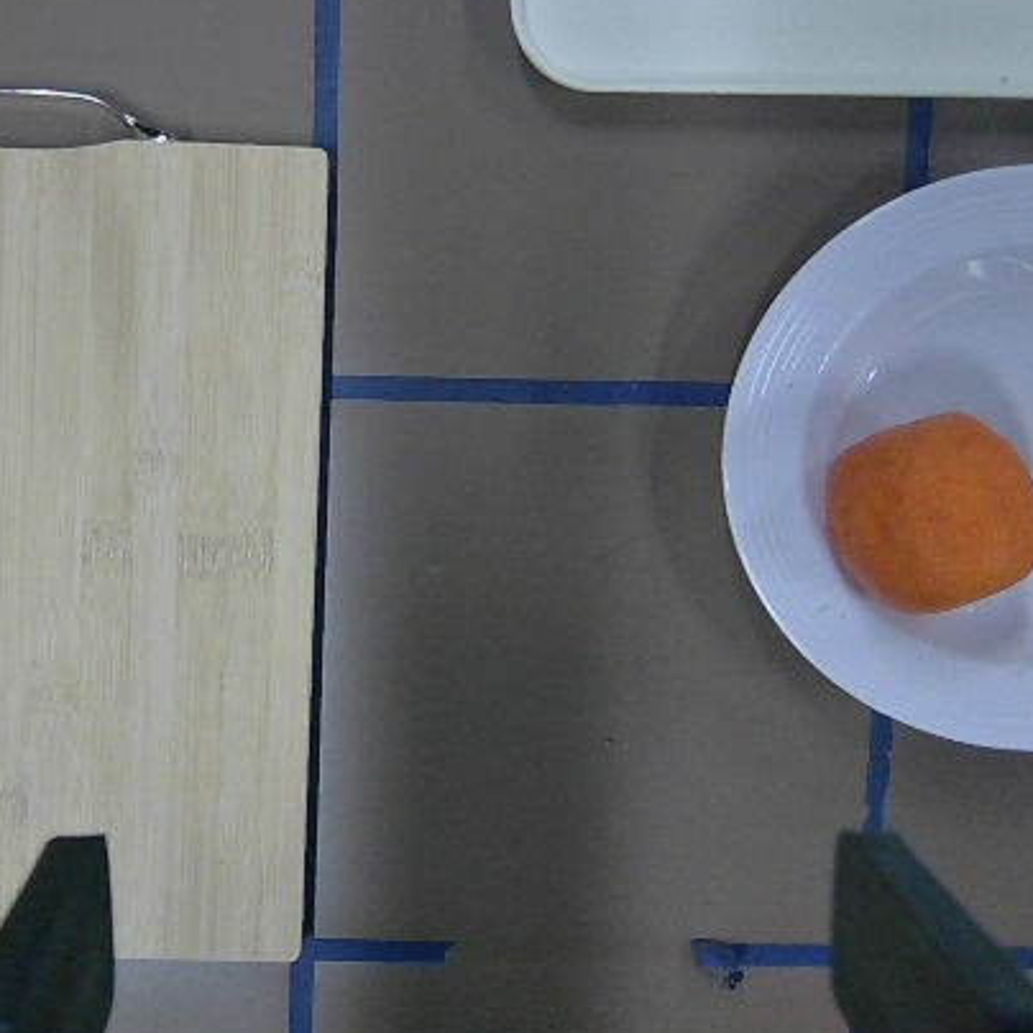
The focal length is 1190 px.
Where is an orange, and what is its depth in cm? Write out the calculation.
Location: (934, 512)
Edges: (835, 547), (1031, 481)
Span in pixels = sqrt((1031 - 835)**2 + (547 - 481)**2) = 207 px
Physical span ~ 7.7 cm
Distance = focal length * physical span / span in pixels = 1190 * 7.7 / 207 = 44.3 cm
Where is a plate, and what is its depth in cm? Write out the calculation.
Location: (1008, 295)
Edges: (952, 180), (952, 737)
Span in pixels = 737 - 180 = 557 px
Physical span ~ 21.8 cm
Distance = focal length * physical span / span in pixels = 1190 * 21.8 / 557 = 46.6 cm
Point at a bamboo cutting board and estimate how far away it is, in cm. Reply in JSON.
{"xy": [19, 377], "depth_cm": 46.6}
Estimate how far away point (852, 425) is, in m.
0.47
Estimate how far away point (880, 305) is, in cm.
45.7
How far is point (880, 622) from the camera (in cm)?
47.2
